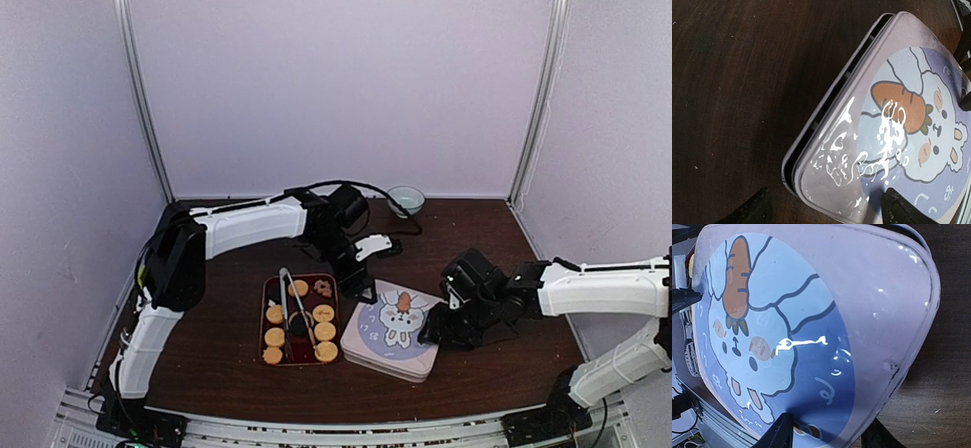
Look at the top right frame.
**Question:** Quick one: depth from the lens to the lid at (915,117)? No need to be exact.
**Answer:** Its depth is about 10 cm.

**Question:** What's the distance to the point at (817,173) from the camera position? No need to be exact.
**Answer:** Close to 8 cm.

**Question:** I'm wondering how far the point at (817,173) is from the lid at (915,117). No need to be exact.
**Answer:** 8 cm

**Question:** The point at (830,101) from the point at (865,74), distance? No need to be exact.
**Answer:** Around 3 cm, point to point.

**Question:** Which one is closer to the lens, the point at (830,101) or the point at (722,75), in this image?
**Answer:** It looks like the point at (830,101) is nearer.

